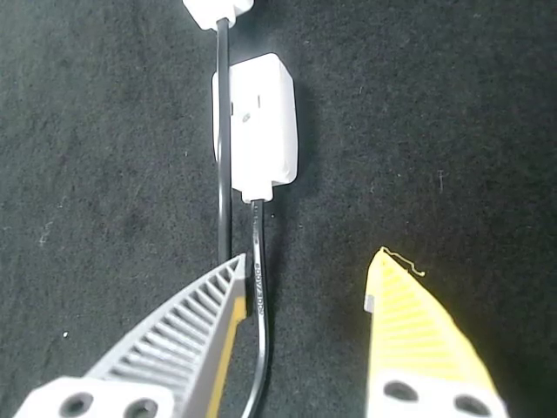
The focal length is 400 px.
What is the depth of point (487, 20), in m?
0.15
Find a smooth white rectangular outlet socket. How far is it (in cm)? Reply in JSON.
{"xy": [264, 131], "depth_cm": 15.0}
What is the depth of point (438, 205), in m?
0.14
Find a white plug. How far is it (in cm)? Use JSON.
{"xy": [210, 16], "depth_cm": 17.5}
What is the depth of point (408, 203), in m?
0.14
